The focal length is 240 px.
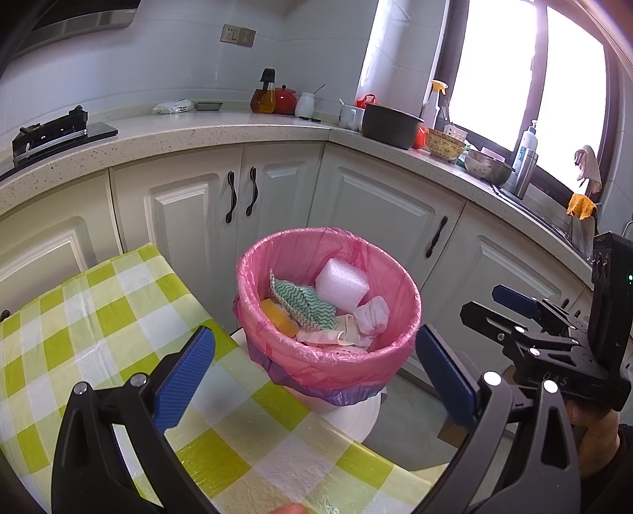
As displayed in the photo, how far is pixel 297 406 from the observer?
22.8 cm

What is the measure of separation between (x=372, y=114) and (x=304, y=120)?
0.795 ft

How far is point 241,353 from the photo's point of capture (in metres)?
0.267

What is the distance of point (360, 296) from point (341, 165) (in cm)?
47.7

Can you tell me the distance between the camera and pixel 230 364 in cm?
25.1

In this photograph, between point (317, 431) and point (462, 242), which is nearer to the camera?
point (317, 431)

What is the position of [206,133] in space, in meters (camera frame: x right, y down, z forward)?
(-0.194, -0.227, 0.362)

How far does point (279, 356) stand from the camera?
233 mm

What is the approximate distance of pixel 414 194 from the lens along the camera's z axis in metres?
0.596

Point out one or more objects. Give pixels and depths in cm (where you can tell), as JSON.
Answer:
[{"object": "green-and-white checked cloth", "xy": [98, 323]}, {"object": "white foam block", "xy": [342, 283], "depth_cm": 35.2}, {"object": "speckled counter", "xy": [198, 130], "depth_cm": 34.7}, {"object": "pink liner", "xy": [336, 355], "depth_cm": 20.8}, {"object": "green zigzag cloth", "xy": [304, 301], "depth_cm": 35.3}]

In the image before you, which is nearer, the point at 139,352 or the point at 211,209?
the point at 139,352

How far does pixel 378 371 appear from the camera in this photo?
0.236 m

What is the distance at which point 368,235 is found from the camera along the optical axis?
0.733m

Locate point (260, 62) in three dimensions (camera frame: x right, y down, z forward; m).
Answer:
(-0.263, -0.941, 0.858)

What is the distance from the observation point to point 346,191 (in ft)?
2.362

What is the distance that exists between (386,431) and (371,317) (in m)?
0.715

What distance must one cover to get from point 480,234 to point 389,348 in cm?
48.1

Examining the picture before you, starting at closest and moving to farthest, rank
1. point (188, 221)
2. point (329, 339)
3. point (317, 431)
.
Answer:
point (317, 431) < point (329, 339) < point (188, 221)
